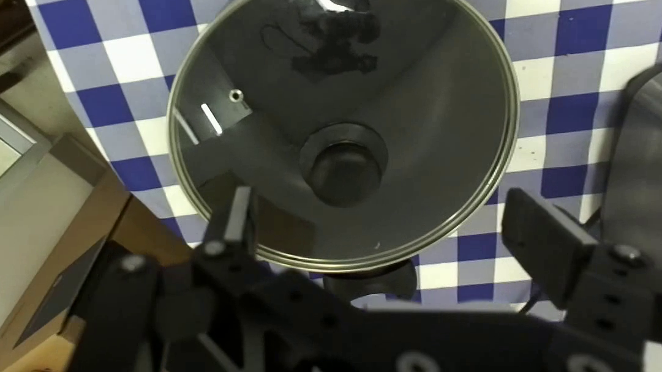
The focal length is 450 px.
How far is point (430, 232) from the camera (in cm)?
37.2
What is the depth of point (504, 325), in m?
0.092
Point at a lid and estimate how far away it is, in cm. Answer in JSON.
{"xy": [362, 143], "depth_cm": 28.4}
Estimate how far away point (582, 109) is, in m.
0.423
